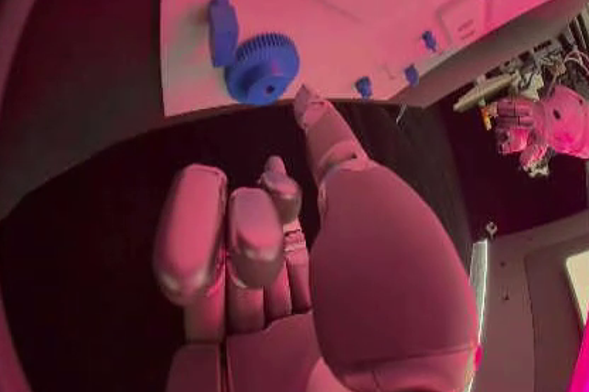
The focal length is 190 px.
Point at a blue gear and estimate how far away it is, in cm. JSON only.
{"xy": [265, 65], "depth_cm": 11.6}
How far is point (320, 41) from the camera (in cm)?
13.7
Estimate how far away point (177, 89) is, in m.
0.106
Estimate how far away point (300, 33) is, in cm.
12.0
